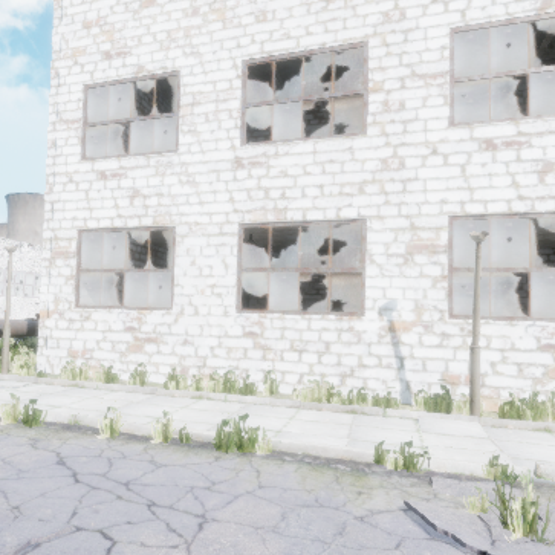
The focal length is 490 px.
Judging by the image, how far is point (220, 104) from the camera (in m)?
12.0

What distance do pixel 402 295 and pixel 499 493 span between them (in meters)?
6.53

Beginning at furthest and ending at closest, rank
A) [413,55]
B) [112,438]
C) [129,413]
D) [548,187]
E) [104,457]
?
1. [413,55]
2. [548,187]
3. [129,413]
4. [112,438]
5. [104,457]

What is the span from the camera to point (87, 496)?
172 inches

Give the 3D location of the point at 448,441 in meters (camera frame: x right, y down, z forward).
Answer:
(2.42, 2.41, 7.61)

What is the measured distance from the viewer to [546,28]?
17.4 meters

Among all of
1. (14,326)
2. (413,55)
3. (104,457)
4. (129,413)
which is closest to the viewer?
(104,457)

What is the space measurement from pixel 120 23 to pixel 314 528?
1317cm

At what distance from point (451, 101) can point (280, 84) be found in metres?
10.6

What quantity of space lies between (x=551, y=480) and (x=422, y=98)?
7908 millimetres

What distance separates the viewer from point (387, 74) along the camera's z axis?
1126 centimetres

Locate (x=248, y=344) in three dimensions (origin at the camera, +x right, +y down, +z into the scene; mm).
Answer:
(-754, 1571, 11376)

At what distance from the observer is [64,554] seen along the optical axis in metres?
3.28

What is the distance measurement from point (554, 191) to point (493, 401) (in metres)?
4.23

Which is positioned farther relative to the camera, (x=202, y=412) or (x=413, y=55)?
(x=413, y=55)

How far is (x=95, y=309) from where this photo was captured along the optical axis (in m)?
12.2

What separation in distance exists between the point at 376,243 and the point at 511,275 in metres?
10.3

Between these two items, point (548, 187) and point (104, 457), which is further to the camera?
point (548, 187)

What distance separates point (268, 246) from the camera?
19.3 m

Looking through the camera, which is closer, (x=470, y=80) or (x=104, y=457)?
(x=104, y=457)

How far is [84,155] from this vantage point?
12734 mm

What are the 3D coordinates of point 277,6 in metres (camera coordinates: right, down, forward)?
(-0.10, -6.43, 11.89)

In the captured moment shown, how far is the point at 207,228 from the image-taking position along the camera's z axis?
11.8 meters
